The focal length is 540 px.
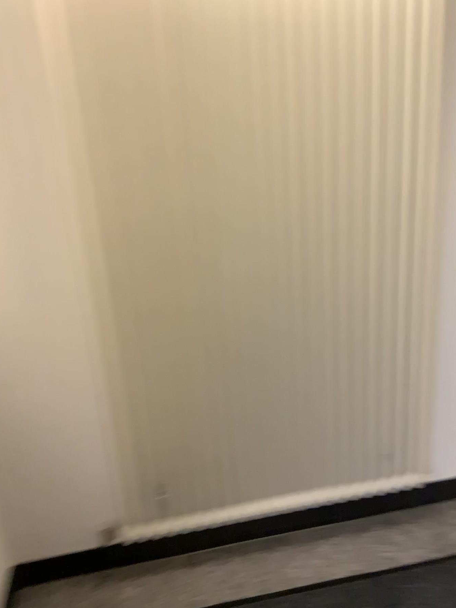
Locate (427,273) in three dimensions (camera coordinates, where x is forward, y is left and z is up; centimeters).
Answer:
(162, -60, 9)

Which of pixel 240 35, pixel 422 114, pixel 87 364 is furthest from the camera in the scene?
pixel 87 364

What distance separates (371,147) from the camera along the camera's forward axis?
4.84ft

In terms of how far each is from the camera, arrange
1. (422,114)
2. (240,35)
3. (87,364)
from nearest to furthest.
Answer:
(240,35) → (422,114) → (87,364)

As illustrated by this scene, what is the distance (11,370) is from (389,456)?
1.24 m

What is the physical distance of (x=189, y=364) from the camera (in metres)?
1.62

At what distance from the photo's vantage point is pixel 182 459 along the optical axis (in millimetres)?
1706

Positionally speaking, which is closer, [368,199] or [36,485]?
[368,199]

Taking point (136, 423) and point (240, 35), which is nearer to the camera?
point (240, 35)

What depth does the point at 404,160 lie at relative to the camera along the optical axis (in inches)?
59.2

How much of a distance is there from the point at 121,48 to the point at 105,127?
198mm

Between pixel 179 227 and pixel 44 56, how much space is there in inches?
21.6

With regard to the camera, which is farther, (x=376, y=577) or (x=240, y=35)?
(x=376, y=577)

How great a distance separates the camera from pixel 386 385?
1.74 metres

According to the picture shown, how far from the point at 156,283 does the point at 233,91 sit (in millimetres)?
548

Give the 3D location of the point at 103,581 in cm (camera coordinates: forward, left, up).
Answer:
(178, 41, -90)

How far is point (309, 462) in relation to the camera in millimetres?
1772

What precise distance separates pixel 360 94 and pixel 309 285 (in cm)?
55

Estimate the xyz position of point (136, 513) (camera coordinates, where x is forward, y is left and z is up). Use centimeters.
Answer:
(176, 30, -68)

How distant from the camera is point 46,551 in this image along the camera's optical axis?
179 centimetres

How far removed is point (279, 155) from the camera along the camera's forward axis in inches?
57.6

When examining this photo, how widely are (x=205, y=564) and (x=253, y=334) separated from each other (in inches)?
32.0

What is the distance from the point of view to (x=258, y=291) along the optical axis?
1.59 metres
